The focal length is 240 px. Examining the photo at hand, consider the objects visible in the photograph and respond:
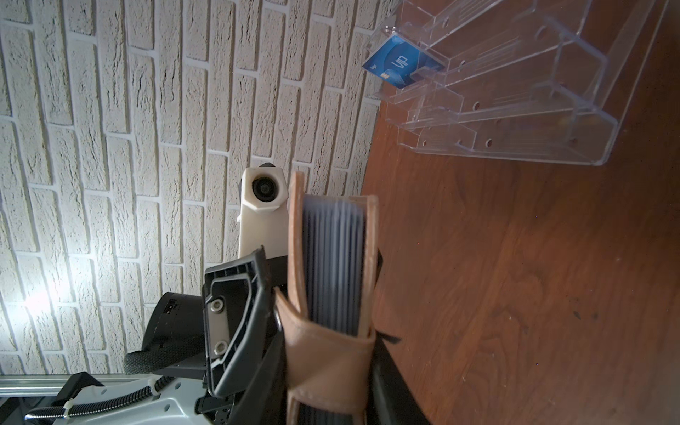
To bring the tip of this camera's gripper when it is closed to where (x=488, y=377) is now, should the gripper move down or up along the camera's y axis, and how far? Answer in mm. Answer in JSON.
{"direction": "down", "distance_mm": 72}

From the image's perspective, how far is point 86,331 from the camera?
58.4 cm

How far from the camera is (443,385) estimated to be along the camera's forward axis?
23.1cm

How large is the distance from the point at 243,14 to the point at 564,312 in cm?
58.7

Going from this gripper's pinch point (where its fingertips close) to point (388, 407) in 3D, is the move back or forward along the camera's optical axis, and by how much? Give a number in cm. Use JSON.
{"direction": "back", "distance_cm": 3.1}

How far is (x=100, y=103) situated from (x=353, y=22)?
0.516m

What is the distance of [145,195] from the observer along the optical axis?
510mm

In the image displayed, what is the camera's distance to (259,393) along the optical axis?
0.067 m

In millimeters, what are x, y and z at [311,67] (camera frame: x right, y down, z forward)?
(-34, -272, 493)

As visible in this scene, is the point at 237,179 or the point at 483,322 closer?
the point at 483,322

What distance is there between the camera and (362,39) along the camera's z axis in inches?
19.34

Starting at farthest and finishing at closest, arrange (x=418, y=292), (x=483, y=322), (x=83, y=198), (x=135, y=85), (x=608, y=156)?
(x=83, y=198) → (x=135, y=85) → (x=418, y=292) → (x=483, y=322) → (x=608, y=156)

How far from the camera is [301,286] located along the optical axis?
0.079 metres

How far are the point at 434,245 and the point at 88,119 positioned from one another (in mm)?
643

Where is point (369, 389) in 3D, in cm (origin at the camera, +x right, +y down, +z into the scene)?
(1.4, 5.5, 7.7)

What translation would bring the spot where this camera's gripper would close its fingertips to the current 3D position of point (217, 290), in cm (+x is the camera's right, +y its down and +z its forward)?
(-7.3, -0.1, 6.1)

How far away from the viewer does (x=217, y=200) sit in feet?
1.763

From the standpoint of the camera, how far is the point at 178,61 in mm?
454

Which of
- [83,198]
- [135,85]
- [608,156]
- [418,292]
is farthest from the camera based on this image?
[83,198]

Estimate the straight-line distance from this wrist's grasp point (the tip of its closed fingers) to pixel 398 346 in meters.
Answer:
0.265

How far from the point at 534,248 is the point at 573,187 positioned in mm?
42

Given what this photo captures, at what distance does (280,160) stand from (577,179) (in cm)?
47.6

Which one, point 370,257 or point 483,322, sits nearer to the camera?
point 370,257

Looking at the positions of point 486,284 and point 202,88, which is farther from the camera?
point 202,88

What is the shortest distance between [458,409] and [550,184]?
0.190m

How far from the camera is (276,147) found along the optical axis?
20.68 inches

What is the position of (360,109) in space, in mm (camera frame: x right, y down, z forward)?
(72, -207, 532)
